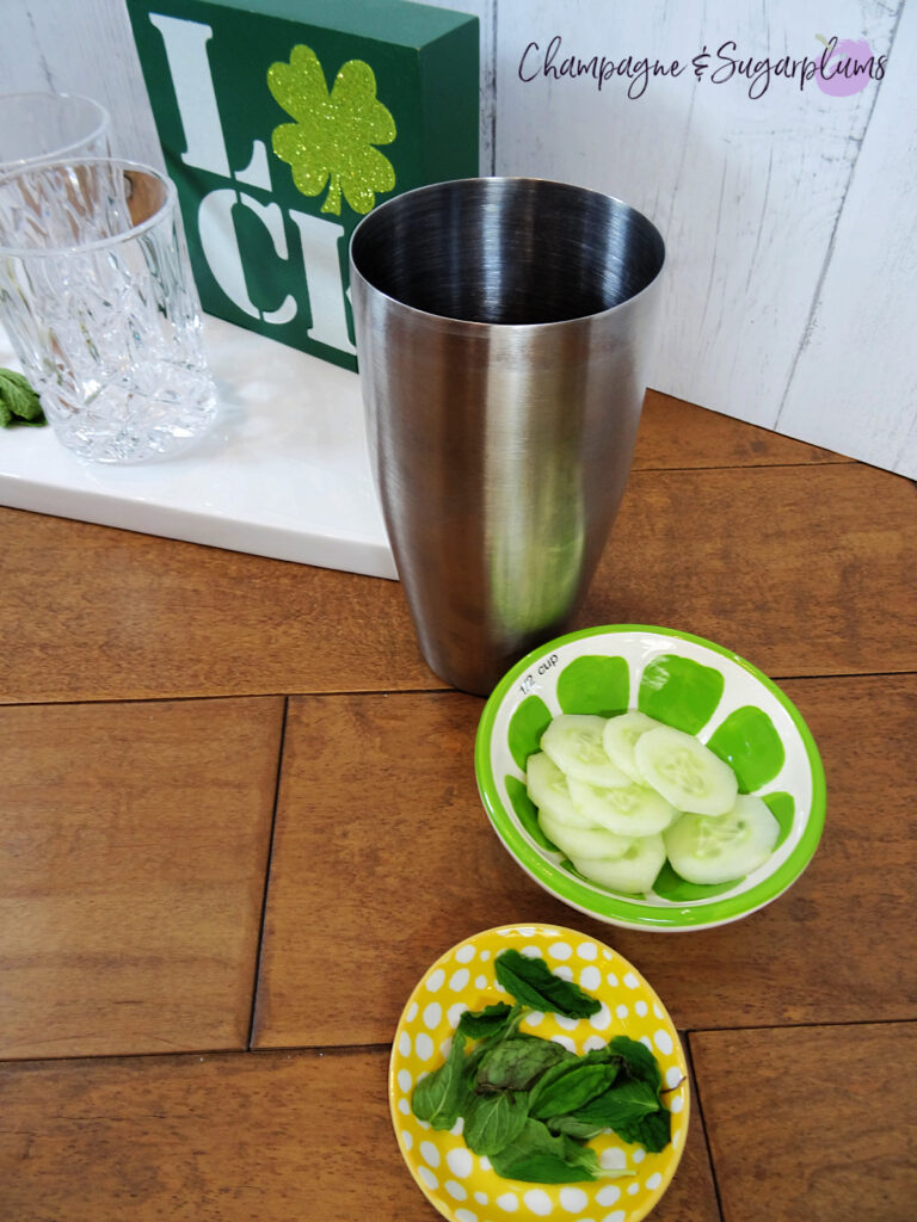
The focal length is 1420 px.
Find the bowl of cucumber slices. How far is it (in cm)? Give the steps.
Position in the image: (651, 778)
Endpoints: (485, 713), (817, 845)
Size in pixels = √((817 - 485)² + (845 - 713)²) = 357 px
True size ≈ 11.0 cm
Depth = focal length × true size / size in pixels = 1420 × 11.0 / 357 = 43.8 cm
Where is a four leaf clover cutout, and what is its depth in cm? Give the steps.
Position in the image: (333, 131)
Endpoints: (296, 47), (367, 211)
Size in pixels = √((367 - 296)² + (211 - 47)²) = 179 px
True size ≈ 6.8 cm
Depth = focal length × true size / size in pixels = 1420 × 6.8 / 179 = 53.9 cm
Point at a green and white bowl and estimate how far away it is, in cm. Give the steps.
Position in the image: (677, 703)
Endpoints: (490, 698), (822, 822)
Size in pixels = √((822 - 490)² + (822 - 698)²) = 354 px
True size ≈ 11.3 cm
Depth = focal length × true size / size in pixels = 1420 × 11.3 / 354 = 45.3 cm
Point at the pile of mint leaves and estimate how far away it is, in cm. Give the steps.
Position in the image: (543, 1084)
Endpoints: (450, 1050), (670, 1135)
Size in pixels = √((670 - 450)² + (1135 - 1050)²) = 236 px
True size ≈ 6.5 cm
Depth = focal length × true size / size in pixels = 1420 × 6.5 / 236 = 39.1 cm
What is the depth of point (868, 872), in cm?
44.9
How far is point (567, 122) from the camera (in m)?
0.579
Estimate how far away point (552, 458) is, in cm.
42.4
